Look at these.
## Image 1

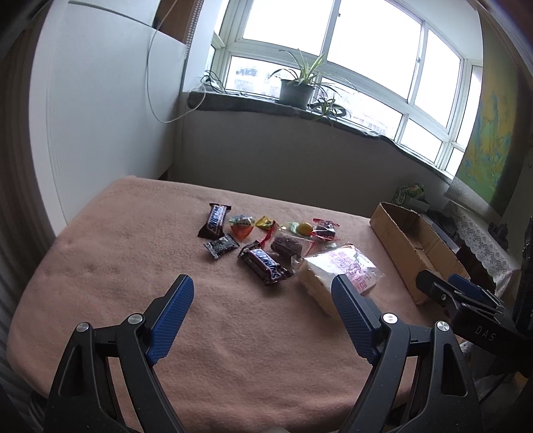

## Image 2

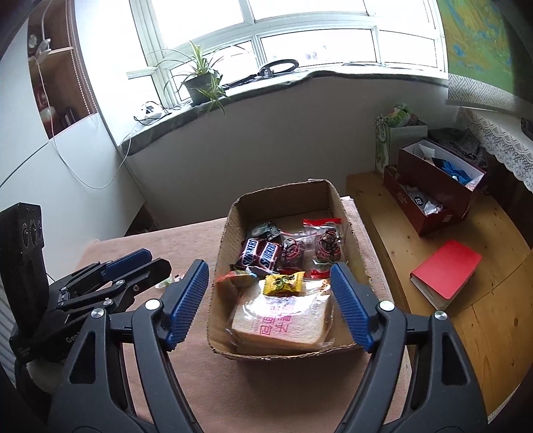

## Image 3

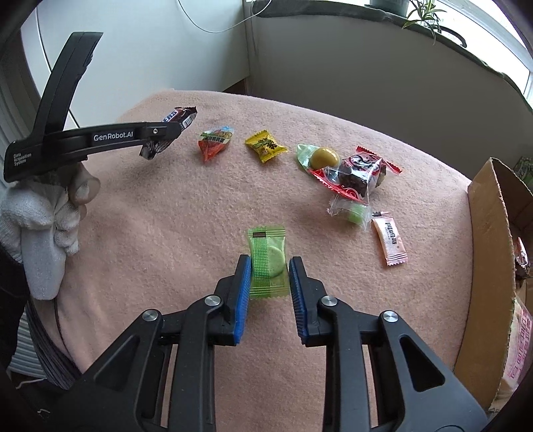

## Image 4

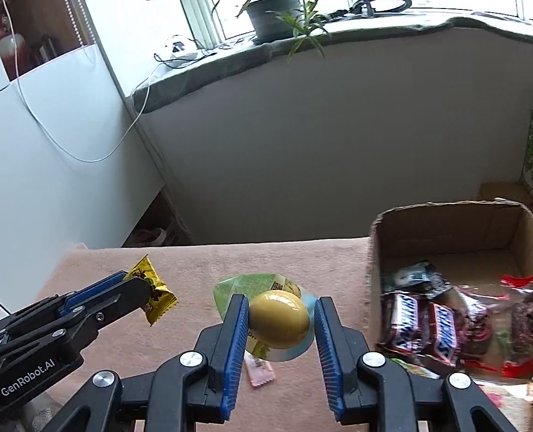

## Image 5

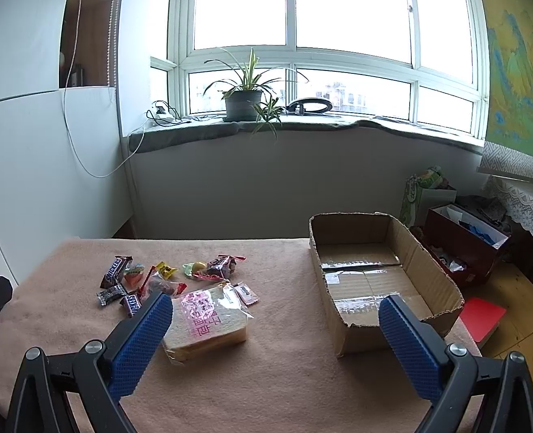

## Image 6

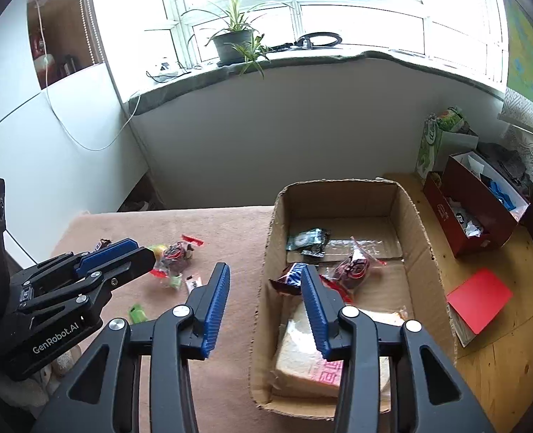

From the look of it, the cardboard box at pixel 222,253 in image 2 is twenty-seven centimetres from the camera.
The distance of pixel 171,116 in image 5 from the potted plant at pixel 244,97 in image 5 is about fifty-two centimetres.
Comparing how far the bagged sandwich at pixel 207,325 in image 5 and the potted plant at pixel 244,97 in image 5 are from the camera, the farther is the potted plant.
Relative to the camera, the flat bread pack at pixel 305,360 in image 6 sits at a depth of fifteen centimetres.
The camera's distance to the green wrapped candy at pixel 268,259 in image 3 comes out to twelve centimetres.
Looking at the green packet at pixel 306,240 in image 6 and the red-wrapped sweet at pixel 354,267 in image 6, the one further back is the green packet.
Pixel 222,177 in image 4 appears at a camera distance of eighty-five centimetres.
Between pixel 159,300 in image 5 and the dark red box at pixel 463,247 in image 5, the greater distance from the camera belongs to the dark red box at pixel 463,247 in image 5.
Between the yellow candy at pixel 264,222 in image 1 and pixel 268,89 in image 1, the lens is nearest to the yellow candy at pixel 264,222 in image 1.
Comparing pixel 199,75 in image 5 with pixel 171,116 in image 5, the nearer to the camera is pixel 171,116 in image 5.
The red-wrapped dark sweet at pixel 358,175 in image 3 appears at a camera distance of fifteen centimetres.
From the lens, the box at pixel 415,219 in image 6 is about twenty-two centimetres away.
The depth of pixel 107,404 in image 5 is four centimetres.
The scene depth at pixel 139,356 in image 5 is seven centimetres.
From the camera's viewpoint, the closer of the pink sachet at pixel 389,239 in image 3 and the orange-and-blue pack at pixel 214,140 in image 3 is the pink sachet.
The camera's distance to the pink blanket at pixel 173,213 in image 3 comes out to seventeen centimetres.
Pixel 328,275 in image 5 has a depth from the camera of thirty-eight centimetres.
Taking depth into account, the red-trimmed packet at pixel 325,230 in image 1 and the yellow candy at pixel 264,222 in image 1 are eleven centimetres apart.
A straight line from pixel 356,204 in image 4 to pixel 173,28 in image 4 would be one hundred eight centimetres long.
